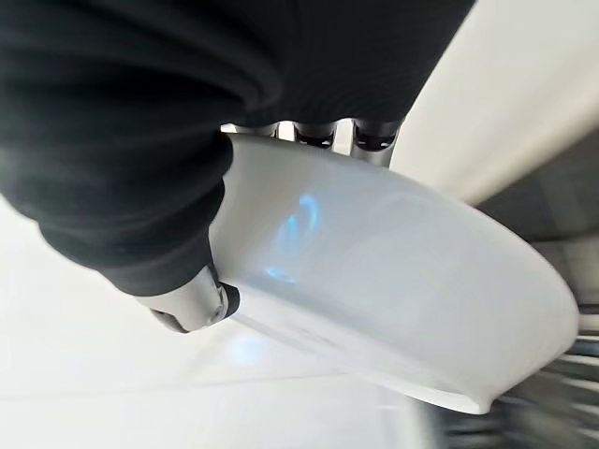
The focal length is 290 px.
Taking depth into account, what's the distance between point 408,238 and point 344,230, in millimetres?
19 millimetres

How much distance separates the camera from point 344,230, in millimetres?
90 millimetres

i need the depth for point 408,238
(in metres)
0.087 metres

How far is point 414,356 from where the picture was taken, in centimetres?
9.4 centimetres

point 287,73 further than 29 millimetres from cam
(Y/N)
Y

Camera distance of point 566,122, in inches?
5.3 inches

